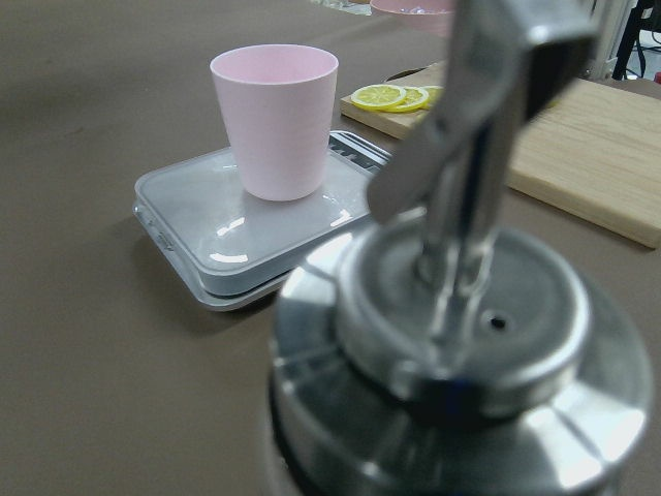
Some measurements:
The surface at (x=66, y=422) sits twenty-four centimetres from the camera.
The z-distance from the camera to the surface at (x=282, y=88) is twenty-six centimetres.
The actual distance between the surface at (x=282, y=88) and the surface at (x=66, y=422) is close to twenty centimetres.
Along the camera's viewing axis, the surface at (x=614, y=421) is nine centimetres out.
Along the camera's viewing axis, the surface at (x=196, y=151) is forty-seven centimetres out.
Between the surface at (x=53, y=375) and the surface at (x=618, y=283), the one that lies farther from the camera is the surface at (x=618, y=283).
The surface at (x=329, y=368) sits ten centimetres from the camera.
